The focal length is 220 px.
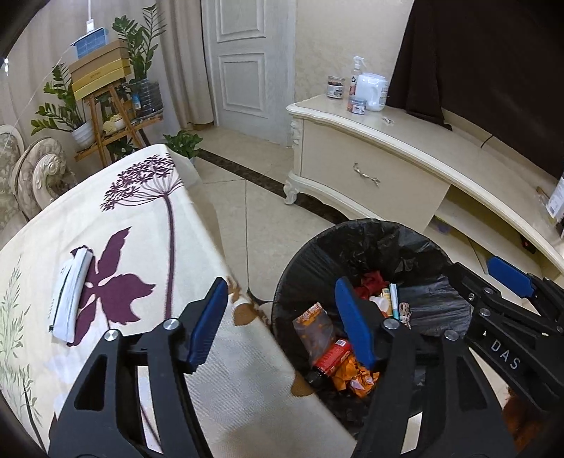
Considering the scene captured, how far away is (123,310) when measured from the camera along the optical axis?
4.72 inches

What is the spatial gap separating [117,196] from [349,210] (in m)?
0.828

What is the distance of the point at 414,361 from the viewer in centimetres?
5.2

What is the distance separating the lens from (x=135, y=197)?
20.3cm

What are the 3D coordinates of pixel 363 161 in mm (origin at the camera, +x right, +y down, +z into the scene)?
(291, -236, 717)

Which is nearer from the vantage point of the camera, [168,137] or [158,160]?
[158,160]

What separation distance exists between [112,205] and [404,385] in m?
0.290

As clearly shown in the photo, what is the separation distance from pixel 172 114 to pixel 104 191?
1729mm

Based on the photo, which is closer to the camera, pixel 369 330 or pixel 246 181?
pixel 369 330

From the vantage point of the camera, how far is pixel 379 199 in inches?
30.25

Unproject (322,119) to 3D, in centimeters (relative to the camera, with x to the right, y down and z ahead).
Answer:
(13.9, -38.3, 69.4)

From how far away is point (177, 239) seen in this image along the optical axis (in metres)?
0.165

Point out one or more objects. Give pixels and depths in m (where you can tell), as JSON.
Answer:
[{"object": "white packet", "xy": [70, 294]}, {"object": "bench", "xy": [225, 387], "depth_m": 0.093}]

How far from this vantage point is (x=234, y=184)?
1258 millimetres

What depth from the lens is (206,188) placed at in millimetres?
1234

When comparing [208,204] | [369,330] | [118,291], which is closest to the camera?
[369,330]

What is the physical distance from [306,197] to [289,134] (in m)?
0.606

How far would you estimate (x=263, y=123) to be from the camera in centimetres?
156.6
